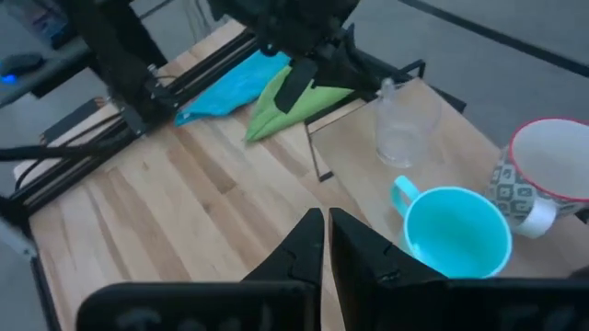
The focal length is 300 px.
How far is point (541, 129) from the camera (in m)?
0.28
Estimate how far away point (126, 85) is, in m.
0.63
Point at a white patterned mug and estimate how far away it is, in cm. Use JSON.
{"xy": [537, 191], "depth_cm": 25.4}
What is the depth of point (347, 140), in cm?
43.3
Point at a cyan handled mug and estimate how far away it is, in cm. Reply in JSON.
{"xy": [455, 235], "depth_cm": 30.9}
